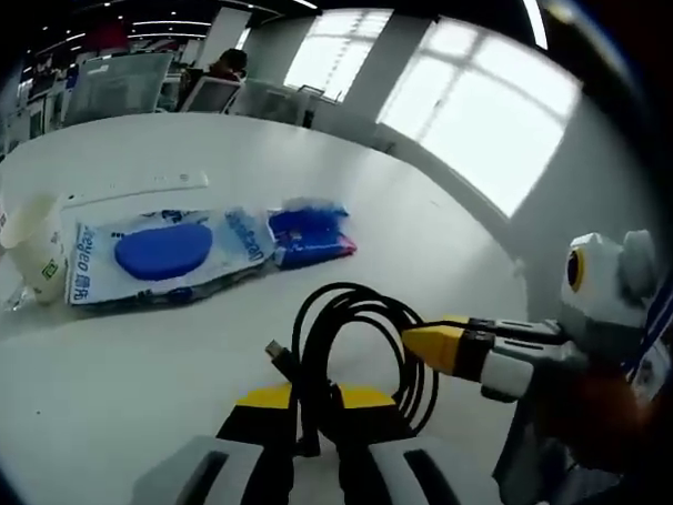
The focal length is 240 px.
From the viewpoint of this shot, is the point at x=449, y=179 under 4 meters away?
yes
Estimate the true distance between the point at x=357, y=199 and the point at x=308, y=79. Answer in a sentence.
The point at x=357, y=199 and the point at x=308, y=79 are 3.58 meters apart.
Camera-to-point at x=357, y=199 range? Answer in a sentence.
In camera coordinates, the point at x=357, y=199 has a depth of 0.48 meters.
From the viewpoint of this shot, is the point at x=523, y=232 under 0.7 meters away?
no
How far do you reckon the point at x=449, y=179 is from the point at x=523, y=232? Answer in a sentence.
The distance of the point at x=449, y=179 from the point at x=523, y=232 is about 0.82 meters.
Measure the point at x=469, y=233 to the point at x=242, y=377, straight line. Answer in a sentence.
The point at x=469, y=233 and the point at x=242, y=377 sit about 0.86 meters from each other.
Distance from camera: which is greater, the point at x=242, y=377 or the point at x=469, y=233? Answer in a sentence.
Between the point at x=469, y=233 and the point at x=242, y=377, the one that lies farther from the camera is the point at x=469, y=233.
In this picture, how far from the camera is the point at x=413, y=158? Answer in a sentence.
The distance between the lens and the point at x=413, y=158 is 2.15 meters.
